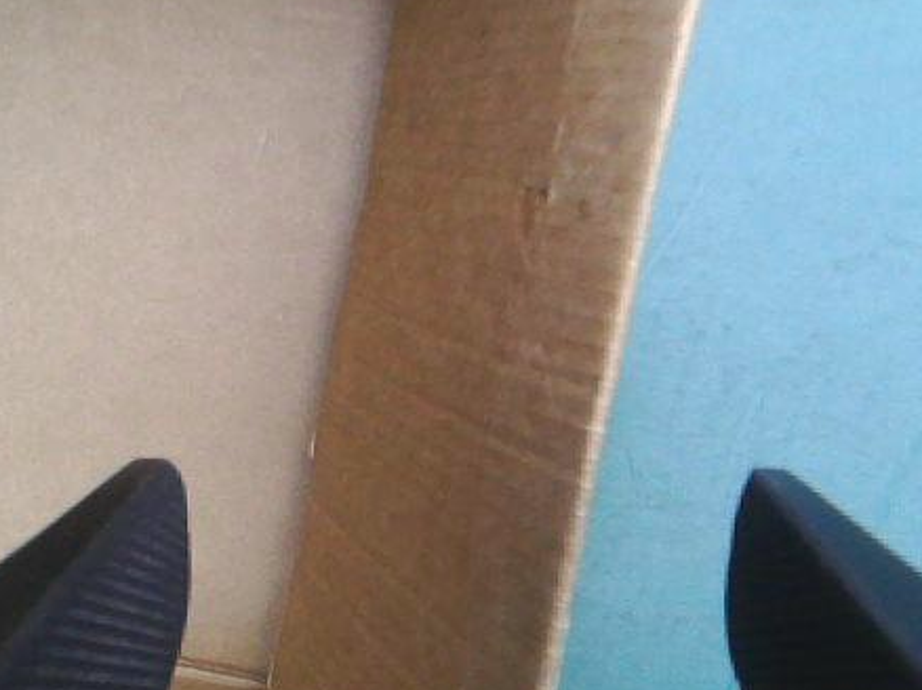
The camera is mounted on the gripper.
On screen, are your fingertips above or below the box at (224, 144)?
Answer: The fingertips appear below the box at (224, 144) in the image.
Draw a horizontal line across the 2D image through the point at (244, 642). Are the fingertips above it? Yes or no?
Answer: Yes.
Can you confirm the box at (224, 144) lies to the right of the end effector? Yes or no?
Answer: No.
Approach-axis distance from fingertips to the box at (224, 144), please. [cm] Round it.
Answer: 14 centimeters more.
